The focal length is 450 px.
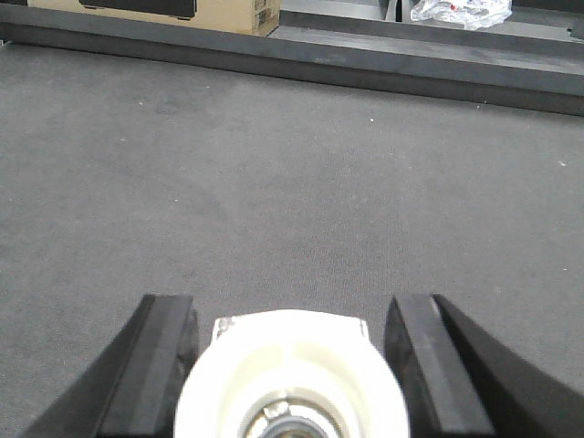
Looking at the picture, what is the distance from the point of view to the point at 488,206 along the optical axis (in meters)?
0.630

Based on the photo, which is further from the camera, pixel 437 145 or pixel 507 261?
pixel 437 145

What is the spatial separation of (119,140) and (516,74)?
69.4cm

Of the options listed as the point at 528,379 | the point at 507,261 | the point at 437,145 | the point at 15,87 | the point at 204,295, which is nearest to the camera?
the point at 528,379

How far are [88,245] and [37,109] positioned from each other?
0.367m

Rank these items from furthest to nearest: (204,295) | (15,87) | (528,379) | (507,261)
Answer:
(15,87) > (507,261) > (204,295) > (528,379)

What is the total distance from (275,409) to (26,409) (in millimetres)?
391

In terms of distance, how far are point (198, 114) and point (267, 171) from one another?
0.661ft

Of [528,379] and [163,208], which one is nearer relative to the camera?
[528,379]

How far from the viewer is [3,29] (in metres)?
0.960

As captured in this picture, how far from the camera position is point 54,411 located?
0.074m

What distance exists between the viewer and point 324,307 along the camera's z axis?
1.585ft

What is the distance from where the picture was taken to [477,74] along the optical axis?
836 millimetres

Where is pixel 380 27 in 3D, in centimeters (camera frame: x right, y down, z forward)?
(19.9, -40.4, 104.0)

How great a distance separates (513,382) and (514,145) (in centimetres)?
76.9

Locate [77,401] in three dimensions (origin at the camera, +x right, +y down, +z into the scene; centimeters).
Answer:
(-3.6, 3.3, 7.7)

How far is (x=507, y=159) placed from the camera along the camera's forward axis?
72.6 cm

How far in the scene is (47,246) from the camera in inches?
20.91

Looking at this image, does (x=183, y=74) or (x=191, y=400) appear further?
(x=183, y=74)

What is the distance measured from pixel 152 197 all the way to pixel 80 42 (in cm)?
53.5

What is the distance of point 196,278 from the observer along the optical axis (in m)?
0.506

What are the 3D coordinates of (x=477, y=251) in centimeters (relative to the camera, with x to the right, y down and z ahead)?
(22.8, 5.8, 56.2)

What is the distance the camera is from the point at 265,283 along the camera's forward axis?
1.655ft
